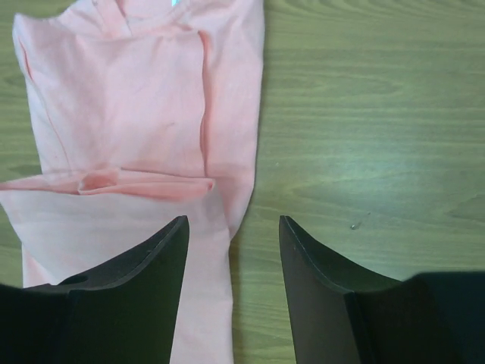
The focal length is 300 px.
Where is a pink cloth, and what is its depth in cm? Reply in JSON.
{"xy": [144, 87], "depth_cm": 27.0}
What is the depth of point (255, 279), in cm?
28.4
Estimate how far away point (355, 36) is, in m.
0.26
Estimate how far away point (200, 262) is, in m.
0.27
